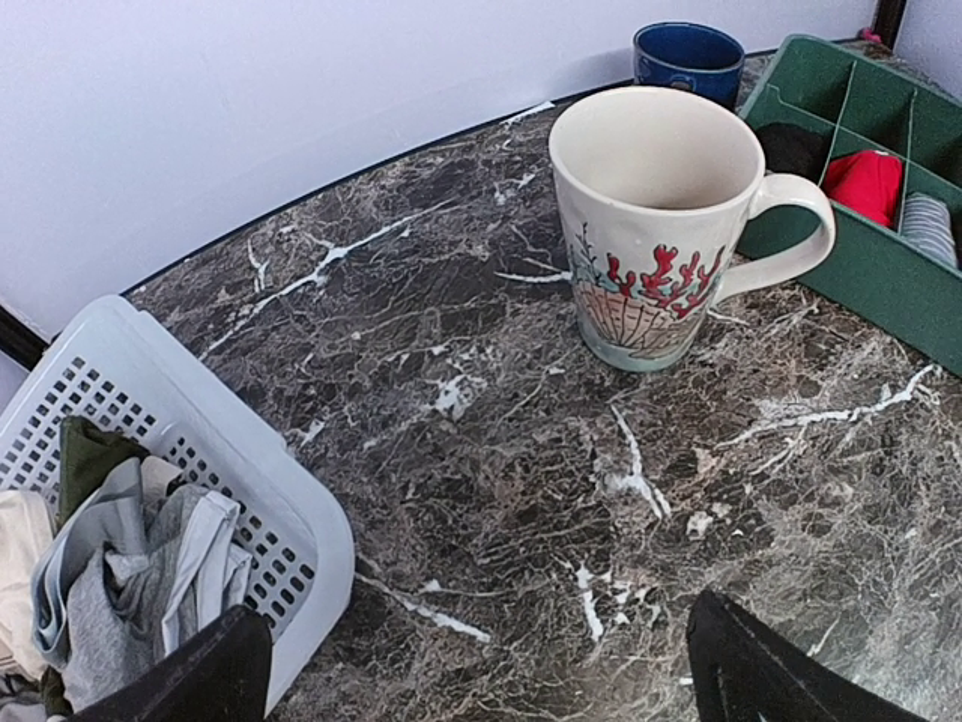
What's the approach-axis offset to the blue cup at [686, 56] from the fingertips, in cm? 37.0
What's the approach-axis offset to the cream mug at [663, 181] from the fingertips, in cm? 19.8
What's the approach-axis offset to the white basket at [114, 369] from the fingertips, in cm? 19.8
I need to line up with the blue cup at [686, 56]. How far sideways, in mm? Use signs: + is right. 180
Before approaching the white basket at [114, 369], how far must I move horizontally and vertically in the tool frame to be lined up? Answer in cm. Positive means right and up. [-23.8, -3.4]
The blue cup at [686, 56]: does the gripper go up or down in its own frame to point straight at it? up
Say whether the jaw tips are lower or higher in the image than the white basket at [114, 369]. lower
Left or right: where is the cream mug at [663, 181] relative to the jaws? right
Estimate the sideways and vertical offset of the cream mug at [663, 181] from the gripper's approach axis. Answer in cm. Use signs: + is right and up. [9.7, 7.4]
